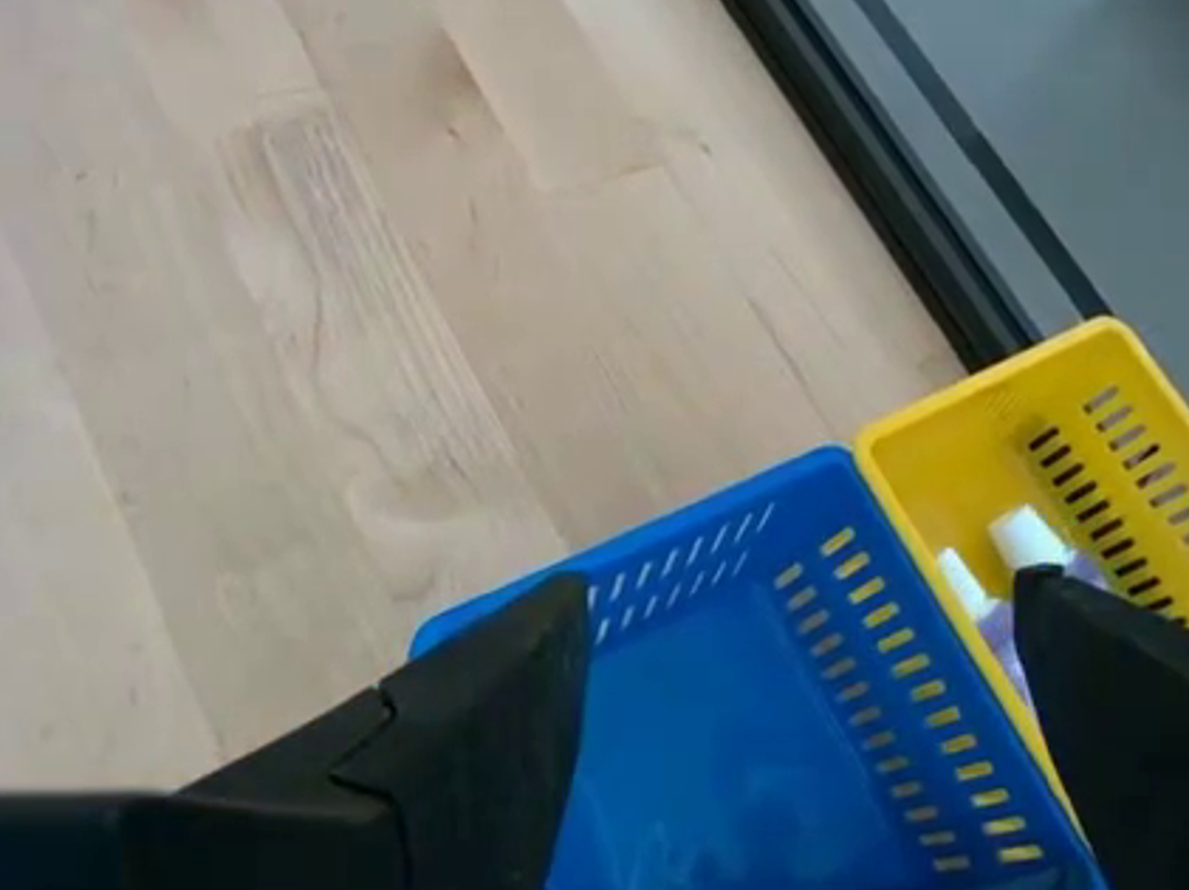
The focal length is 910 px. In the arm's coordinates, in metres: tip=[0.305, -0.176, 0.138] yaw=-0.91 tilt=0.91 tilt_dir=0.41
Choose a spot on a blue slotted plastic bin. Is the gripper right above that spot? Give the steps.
Blue slotted plastic bin: at (806, 769)
Where the gripper would land: (589, 785)
Error right in the image ≈ 0.057 m
Error up in the image ≈ 0.006 m
Image right, in the arm's axes = (cos(yaw), sin(yaw)) = (cos(-0.91), sin(-0.91)) = (0.614, -0.790)
Image up, in the arm's axes = (-sin(yaw), cos(yaw)) = (0.790, 0.614)
Move = error right * image right + error up * image up = 0.057 * (0.614, -0.790) + 0.006 * (0.790, 0.614) = (0.040, -0.041) m
Goal = tip + move = (0.305, -0.176) + (0.040, -0.041) = (0.345, -0.217) m
Length of the move = sqrt(0.040^2 + (-0.041)^2) = 0.057 m
Lined up (within 0.02 m)? 0.057 >= 0.02, so no
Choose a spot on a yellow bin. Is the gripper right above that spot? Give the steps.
Yellow bin: at (1068, 433)
Where the gripper would land: (589, 785)
Error right in the image ≈ 0.142 m
Error up in the image ≈ 0.110 m
Image right, in the arm's axes = (cos(yaw), sin(yaw)) = (cos(-0.91), sin(-0.91)) = (0.614, -0.790)
Image up, in the arm's axes = (-sin(yaw), cos(yaw)) = (0.790, 0.614)
Move = error right * image right + error up * image up = 0.142 * (0.614, -0.790) + 0.110 * (0.790, 0.614) = (0.174, -0.045) m
Goal = tip + move = (0.305, -0.176) + (0.174, -0.045) = (0.479, -0.221) m
Length of the move = sqrt(0.174^2 + (-0.045)^2) = 0.180 m
Lined up (within 0.02 m)? 0.180 >= 0.02, so no
